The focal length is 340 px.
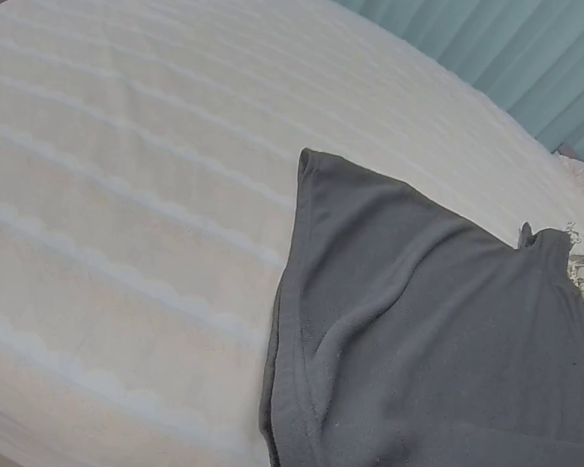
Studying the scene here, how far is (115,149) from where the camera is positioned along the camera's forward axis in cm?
31.6

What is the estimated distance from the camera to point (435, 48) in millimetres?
1476

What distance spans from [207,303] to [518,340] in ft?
1.22

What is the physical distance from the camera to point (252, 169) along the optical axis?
36.6 centimetres

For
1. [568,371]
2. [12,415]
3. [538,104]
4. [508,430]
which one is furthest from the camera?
[538,104]

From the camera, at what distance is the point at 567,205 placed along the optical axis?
881 millimetres

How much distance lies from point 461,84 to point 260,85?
982 millimetres

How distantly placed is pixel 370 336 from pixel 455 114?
30.81 inches

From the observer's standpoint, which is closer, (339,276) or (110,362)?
(110,362)

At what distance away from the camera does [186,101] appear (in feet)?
1.34

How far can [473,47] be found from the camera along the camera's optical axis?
55.77 inches

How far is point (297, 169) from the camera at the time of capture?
1.299 feet

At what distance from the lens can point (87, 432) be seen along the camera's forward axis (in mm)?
173

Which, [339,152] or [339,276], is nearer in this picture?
[339,276]

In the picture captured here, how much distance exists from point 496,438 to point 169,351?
0.30 m

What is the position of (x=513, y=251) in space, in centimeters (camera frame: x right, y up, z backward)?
(35.1, -1.1, -49.8)

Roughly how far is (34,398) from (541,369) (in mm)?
520

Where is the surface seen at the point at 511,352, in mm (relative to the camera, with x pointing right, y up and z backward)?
(260, -126, -343)

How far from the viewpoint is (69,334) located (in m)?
0.19

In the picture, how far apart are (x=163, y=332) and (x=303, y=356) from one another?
102mm

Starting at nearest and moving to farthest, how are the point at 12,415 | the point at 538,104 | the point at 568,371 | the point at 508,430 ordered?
1. the point at 12,415
2. the point at 508,430
3. the point at 568,371
4. the point at 538,104

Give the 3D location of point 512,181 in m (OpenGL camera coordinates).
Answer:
(0.501, 0.146, -0.735)
